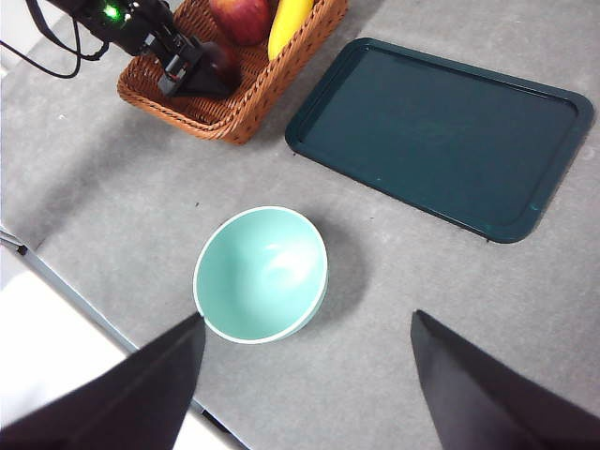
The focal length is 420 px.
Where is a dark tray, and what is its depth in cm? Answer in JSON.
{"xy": [472, 144], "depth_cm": 40.2}
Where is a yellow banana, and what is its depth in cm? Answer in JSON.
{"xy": [279, 30], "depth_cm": 47.3}
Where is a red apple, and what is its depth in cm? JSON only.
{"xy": [245, 19], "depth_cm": 49.4}
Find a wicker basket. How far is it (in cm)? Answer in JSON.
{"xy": [232, 119], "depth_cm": 42.7}
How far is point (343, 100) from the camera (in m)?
0.471
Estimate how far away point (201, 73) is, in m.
0.476
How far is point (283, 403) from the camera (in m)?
0.357
